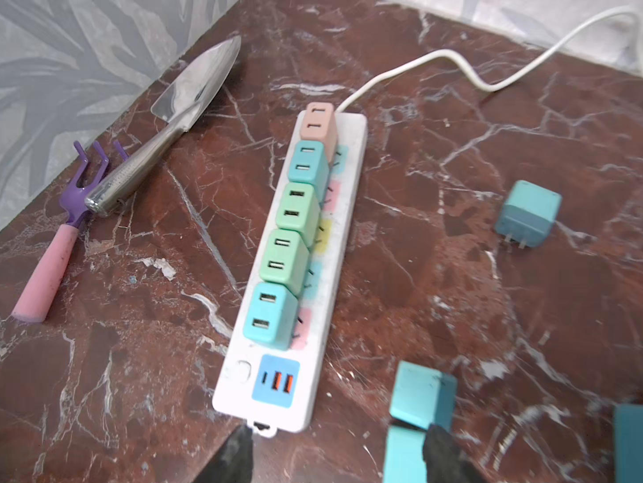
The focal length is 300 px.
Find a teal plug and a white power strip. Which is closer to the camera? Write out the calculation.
Teal plug: at (530, 209), depth ~ 27.4 cm
White power strip: at (267, 418), depth ~ 23.5 cm
Comparison: 23.5 < 27.4
Closer to the camera: white power strip
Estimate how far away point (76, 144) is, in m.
0.379
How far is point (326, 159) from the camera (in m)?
0.277
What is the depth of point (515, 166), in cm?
32.2
